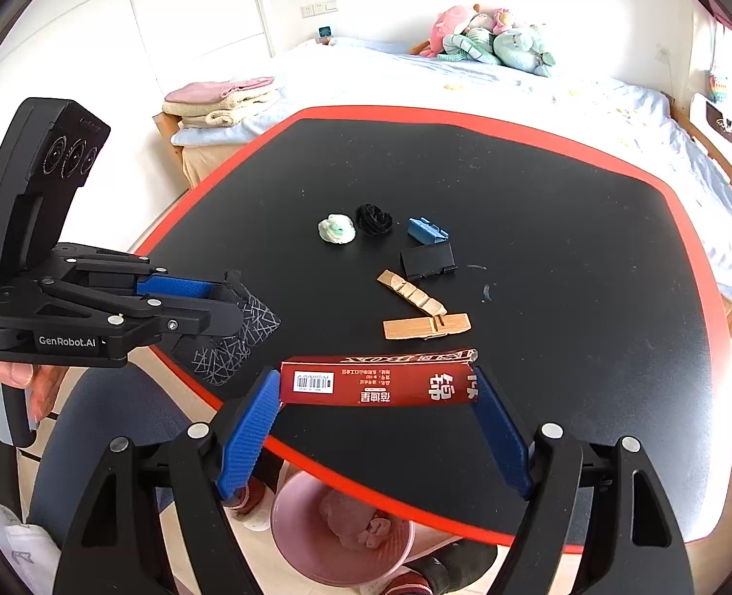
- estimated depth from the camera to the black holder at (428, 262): 0.23m
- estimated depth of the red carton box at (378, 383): 0.11m
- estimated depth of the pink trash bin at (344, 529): 0.46m
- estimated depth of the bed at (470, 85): 0.71m
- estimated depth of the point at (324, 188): 0.33m
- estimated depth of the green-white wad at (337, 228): 0.26m
